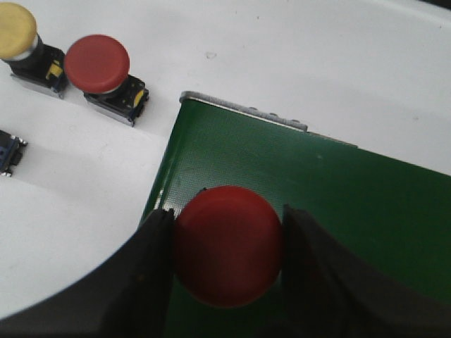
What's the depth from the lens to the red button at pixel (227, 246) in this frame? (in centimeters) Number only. 11.5
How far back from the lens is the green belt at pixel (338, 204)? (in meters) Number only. 0.203
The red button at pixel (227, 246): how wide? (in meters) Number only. 0.037
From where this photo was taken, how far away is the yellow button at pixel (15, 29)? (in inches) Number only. 8.2
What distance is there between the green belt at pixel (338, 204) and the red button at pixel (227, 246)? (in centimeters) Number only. 11.0
